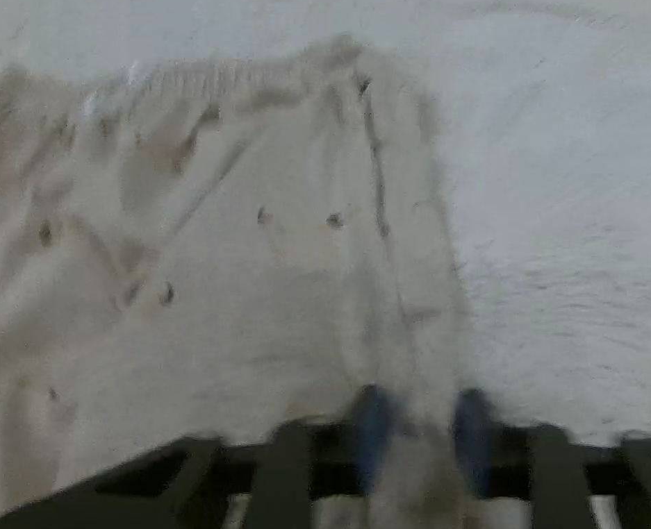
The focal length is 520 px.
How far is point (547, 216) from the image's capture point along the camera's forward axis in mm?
197

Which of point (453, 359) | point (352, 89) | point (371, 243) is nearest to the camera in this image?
point (453, 359)

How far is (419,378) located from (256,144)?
134mm

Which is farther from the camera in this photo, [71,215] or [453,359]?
[71,215]

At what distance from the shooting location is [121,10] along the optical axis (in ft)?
1.57

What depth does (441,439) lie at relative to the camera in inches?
5.24

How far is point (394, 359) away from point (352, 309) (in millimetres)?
23

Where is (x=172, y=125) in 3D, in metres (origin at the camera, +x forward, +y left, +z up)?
(0.252, 0.081, 0.071)

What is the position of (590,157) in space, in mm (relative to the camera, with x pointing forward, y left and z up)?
(219, -125, 53)

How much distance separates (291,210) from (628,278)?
132 mm

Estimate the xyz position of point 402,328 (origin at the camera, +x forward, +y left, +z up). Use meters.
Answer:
(0.158, -0.024, -0.020)

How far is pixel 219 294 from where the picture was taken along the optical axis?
0.18 m

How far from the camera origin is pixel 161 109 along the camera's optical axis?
263mm

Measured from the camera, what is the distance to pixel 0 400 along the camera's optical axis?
15.9cm

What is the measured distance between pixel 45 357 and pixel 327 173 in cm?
13.4

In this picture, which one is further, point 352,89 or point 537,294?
point 352,89

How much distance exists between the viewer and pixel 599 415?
13.9 cm

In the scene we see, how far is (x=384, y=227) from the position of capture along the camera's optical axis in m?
0.19

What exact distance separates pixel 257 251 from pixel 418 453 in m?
0.10

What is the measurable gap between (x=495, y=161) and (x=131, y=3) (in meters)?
0.46

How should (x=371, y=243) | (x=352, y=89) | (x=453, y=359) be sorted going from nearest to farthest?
(x=453, y=359), (x=371, y=243), (x=352, y=89)

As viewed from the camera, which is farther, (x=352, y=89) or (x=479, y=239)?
(x=352, y=89)

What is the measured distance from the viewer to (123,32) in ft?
1.38
